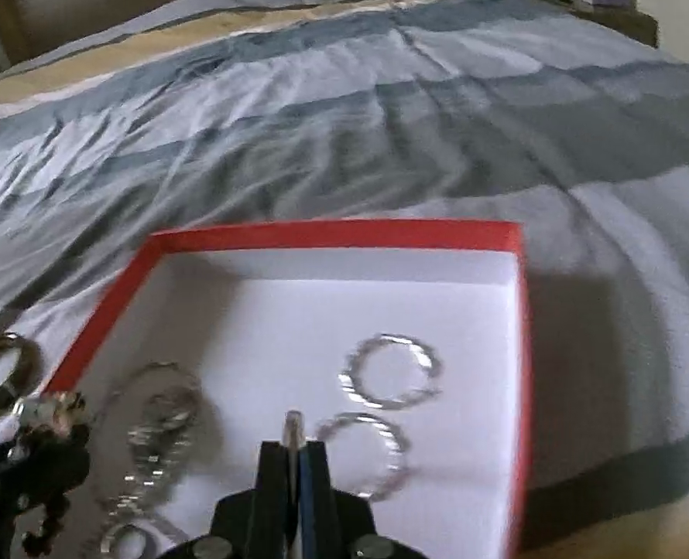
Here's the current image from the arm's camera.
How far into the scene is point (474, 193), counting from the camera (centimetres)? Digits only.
29.1
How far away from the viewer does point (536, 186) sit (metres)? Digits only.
0.288
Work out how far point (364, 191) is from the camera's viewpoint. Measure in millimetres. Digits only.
319
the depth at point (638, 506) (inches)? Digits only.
5.2
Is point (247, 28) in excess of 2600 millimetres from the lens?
no
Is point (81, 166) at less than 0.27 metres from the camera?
no
